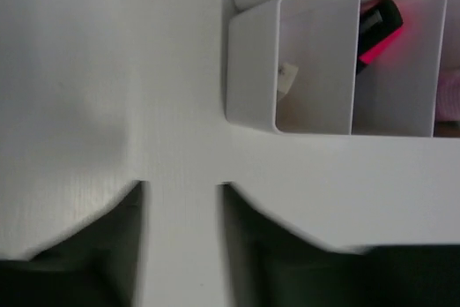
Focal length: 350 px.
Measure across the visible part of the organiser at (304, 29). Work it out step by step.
Real span ≈ 14.5 cm
Opposite edges: (228, 59), (439, 64)
Span in pixels = √((439 - 228)² + (64 - 59)²) = 211 px
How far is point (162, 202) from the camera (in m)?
0.29
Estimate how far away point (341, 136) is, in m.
0.23
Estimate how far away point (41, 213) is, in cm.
25.0
